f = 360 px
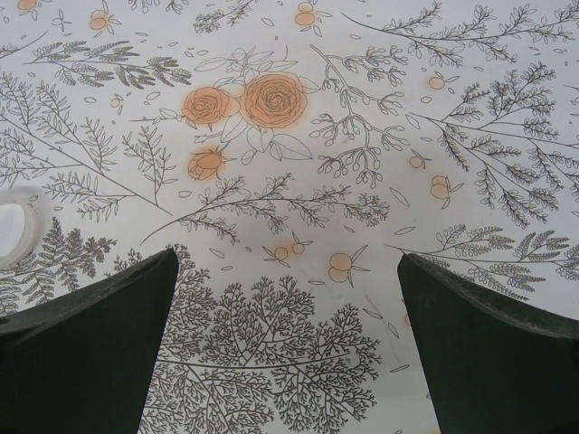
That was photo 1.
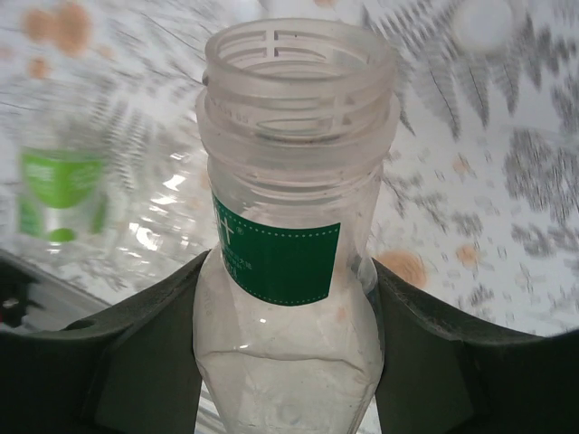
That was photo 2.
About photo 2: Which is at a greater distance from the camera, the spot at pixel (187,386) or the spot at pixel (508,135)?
The spot at pixel (508,135), by depth.
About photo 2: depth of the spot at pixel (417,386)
Approximately 7.1 cm.
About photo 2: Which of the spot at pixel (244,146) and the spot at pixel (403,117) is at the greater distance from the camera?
That would be the spot at pixel (403,117).
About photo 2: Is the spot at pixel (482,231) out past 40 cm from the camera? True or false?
False.
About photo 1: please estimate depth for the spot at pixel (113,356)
9.8 cm or so.
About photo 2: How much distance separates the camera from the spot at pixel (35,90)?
I'd estimate 35.1 cm.
